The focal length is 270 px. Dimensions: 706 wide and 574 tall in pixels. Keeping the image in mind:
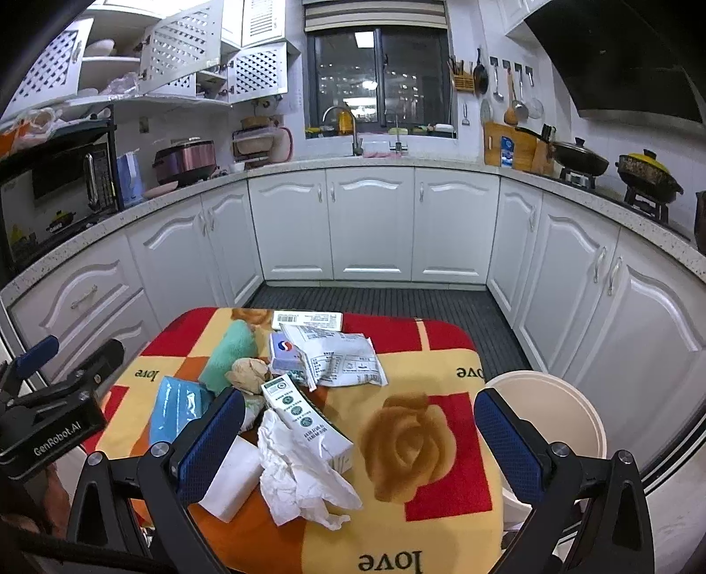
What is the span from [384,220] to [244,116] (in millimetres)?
1326

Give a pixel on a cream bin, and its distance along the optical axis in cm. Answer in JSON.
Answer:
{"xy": [561, 398], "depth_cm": 38.4}

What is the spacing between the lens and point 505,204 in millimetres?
1143

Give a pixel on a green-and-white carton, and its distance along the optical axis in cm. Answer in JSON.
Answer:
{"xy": [305, 420], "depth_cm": 24.5}

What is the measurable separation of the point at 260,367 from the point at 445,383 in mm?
237

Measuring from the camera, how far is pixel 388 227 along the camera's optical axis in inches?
55.27

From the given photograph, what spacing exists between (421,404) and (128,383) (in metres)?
0.469

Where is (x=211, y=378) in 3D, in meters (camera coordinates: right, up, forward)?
(-0.188, -0.085, 0.315)

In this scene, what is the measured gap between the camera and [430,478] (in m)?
0.230

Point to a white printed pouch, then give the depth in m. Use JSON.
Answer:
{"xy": [340, 358], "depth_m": 0.309}

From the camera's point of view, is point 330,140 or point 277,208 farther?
point 330,140

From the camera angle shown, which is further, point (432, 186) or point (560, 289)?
point (432, 186)

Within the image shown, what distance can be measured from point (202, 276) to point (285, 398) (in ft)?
3.274

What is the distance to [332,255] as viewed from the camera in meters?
1.535

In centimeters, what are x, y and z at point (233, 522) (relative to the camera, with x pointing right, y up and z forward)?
(-11.8, -20.2, 18.6)

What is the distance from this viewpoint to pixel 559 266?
0.735 metres

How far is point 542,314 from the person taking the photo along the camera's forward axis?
86.5 centimetres

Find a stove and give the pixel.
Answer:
(647, 204)

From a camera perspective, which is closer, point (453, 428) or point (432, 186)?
point (453, 428)

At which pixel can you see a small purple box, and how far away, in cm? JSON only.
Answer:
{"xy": [285, 353], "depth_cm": 31.3}

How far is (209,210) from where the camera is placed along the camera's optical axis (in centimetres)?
102.4

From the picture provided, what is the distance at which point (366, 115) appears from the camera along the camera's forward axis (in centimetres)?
159.7

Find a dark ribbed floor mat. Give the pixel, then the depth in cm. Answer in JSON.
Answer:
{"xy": [375, 300], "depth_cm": 150.4}
